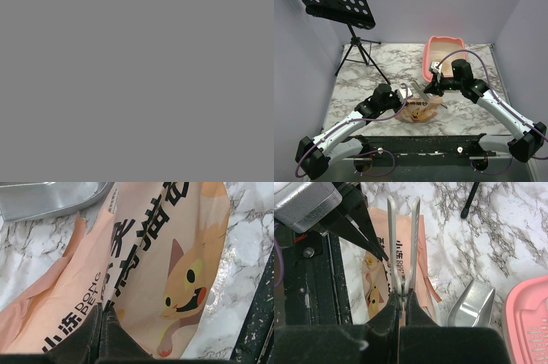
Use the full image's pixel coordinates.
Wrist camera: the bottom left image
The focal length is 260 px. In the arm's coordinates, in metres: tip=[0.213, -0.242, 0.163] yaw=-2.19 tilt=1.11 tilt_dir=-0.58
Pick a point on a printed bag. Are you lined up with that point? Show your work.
Printed bag: at (166, 252)
Where the gripper would land if lowered straight down: (119, 327)
Gap right in the picture: about 0.039 m
Gap up in the picture: about 0.039 m
Picture right, in the arm's axes = (cos(yaw), sin(yaw)) = (cos(-2.19), sin(-2.19)) = (-0.580, -0.814)
Picture up, in the arm's axes = (-sin(yaw), cos(yaw)) = (0.814, -0.580)
Move = gap right * picture right + gap up * picture up = 0.039 * (-0.580, -0.814) + 0.039 * (0.814, -0.580) = (0.009, -0.054) m
Target = tip + move = (0.213, -0.242) + (0.009, -0.054) = (0.222, -0.296) m
Distance to move = sqrt(0.009^2 + (-0.054)^2) = 0.055 m
Lined up (within 0.02 m)? 0.055 >= 0.02, so no
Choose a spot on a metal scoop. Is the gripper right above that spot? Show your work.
Metal scoop: at (54, 186)
Where the gripper would land if lowered straight down: (119, 327)
Gap right in the picture: about -0.080 m
Gap up in the picture: about 0.175 m
Picture right, in the arm's axes = (cos(yaw), sin(yaw)) = (cos(-2.19), sin(-2.19)) = (-0.580, -0.814)
Picture up, in the arm's axes = (-sin(yaw), cos(yaw)) = (0.814, -0.580)
Move = gap right * picture right + gap up * picture up = -0.080 * (-0.580, -0.814) + 0.175 * (0.814, -0.580) = (0.189, -0.036) m
Target = tip + move = (0.213, -0.242) + (0.189, -0.036) = (0.402, -0.278) m
Distance to move = sqrt(0.189^2 + (-0.036)^2) = 0.192 m
Lined up (within 0.02 m)? 0.192 >= 0.02, so no
